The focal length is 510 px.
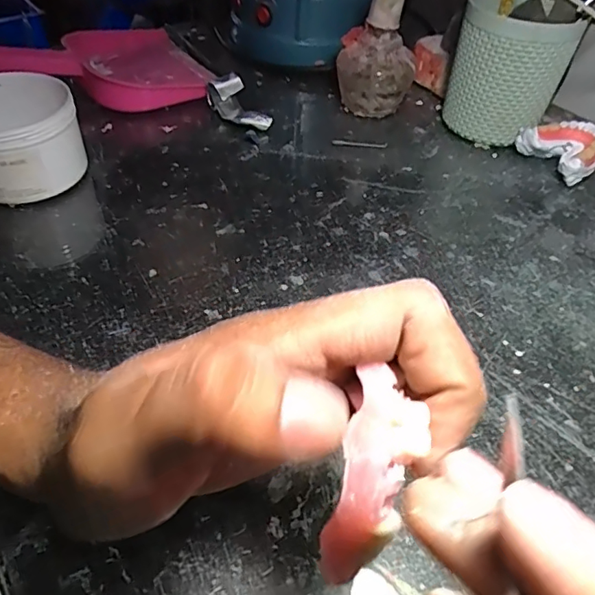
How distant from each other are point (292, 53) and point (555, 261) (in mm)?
353

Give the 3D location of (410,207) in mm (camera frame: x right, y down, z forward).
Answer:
(88, -71, 401)

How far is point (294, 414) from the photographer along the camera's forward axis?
10.9 centimetres

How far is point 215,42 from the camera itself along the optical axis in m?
0.630

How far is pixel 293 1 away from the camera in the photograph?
507 millimetres

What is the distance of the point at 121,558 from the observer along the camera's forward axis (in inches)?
8.49

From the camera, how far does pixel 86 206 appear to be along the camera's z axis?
377 millimetres

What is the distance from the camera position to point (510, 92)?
0.430 m

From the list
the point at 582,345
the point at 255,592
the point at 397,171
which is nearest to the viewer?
the point at 255,592

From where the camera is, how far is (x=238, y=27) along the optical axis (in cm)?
57.8

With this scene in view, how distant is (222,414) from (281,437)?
0.047 feet

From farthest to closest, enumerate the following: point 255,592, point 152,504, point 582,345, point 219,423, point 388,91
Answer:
1. point 388,91
2. point 582,345
3. point 255,592
4. point 152,504
5. point 219,423

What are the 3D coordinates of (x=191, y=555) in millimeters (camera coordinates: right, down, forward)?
(-46, 111, 219)

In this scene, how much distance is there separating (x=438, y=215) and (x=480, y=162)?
100mm

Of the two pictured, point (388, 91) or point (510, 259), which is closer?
point (510, 259)

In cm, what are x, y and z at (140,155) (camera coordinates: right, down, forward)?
(-13.5, -12.2, 43.0)

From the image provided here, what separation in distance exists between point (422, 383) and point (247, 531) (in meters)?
0.139

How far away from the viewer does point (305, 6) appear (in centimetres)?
50.7

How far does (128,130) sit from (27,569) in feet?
1.189

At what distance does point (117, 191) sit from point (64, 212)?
0.044m

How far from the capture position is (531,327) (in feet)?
1.062

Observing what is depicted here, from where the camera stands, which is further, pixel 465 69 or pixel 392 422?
pixel 465 69

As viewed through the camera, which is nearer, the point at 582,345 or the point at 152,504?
the point at 152,504
